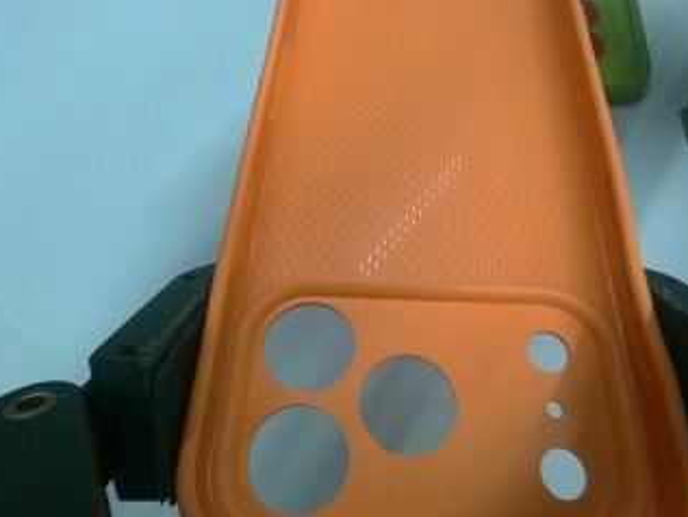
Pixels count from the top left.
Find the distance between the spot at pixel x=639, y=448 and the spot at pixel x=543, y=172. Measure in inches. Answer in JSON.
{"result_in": 2.0}

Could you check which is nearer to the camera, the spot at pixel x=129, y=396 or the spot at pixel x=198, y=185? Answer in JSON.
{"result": "spot at pixel x=129, y=396"}

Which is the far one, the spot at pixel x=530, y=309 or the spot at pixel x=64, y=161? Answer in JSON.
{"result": "spot at pixel x=64, y=161"}

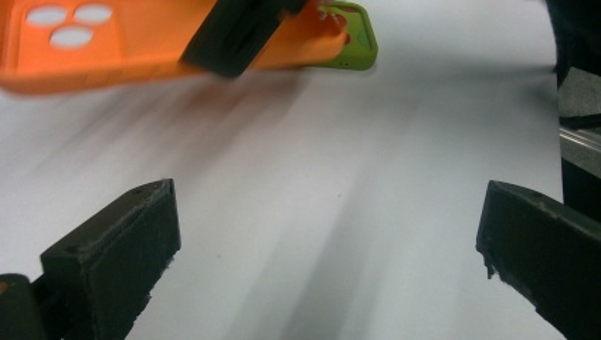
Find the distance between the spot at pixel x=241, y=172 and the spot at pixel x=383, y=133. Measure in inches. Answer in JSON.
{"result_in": 3.8}

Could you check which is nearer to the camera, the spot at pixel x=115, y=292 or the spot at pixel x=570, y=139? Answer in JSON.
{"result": "spot at pixel x=115, y=292"}

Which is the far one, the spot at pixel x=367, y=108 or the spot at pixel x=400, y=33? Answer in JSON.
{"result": "spot at pixel x=400, y=33"}

